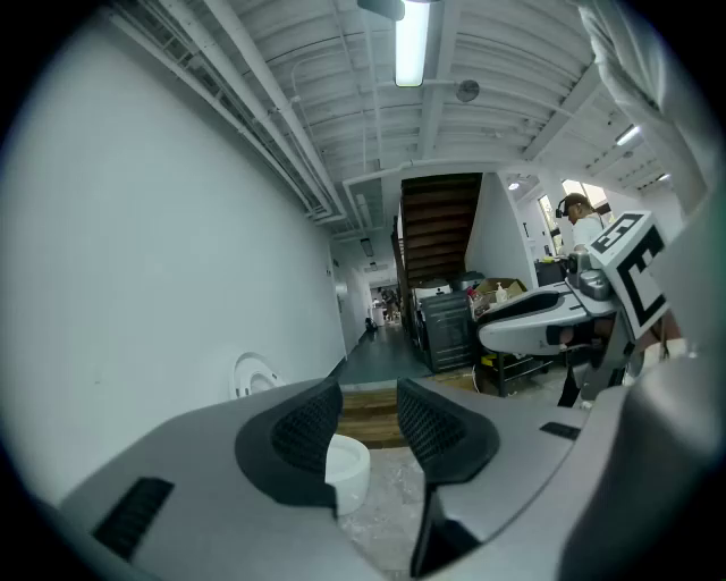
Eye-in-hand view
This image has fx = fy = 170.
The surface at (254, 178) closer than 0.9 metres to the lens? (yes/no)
No.
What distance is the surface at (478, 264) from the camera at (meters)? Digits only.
2.81
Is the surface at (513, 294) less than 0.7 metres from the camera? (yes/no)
No.
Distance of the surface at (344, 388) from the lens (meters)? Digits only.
1.82
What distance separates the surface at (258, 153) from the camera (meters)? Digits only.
1.19
